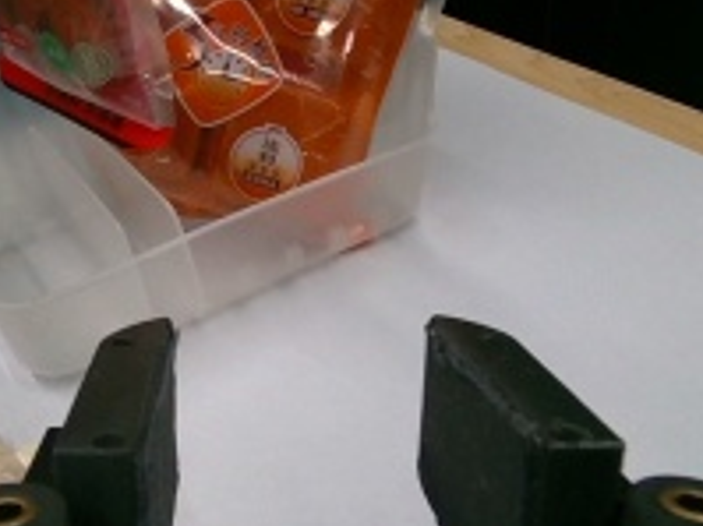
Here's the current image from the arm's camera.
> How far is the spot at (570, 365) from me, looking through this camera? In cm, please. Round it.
About 32 cm from the camera.
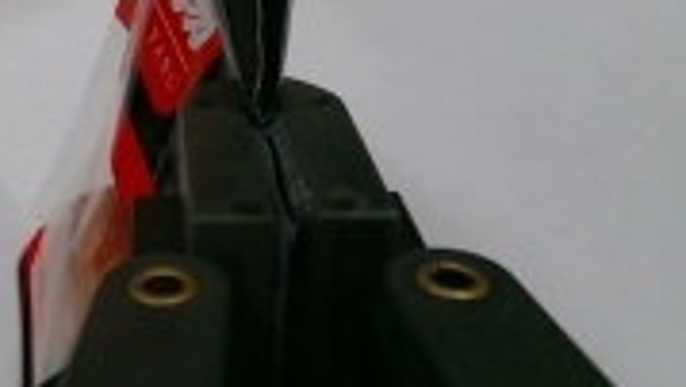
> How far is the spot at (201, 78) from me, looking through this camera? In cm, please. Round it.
About 14 cm from the camera.
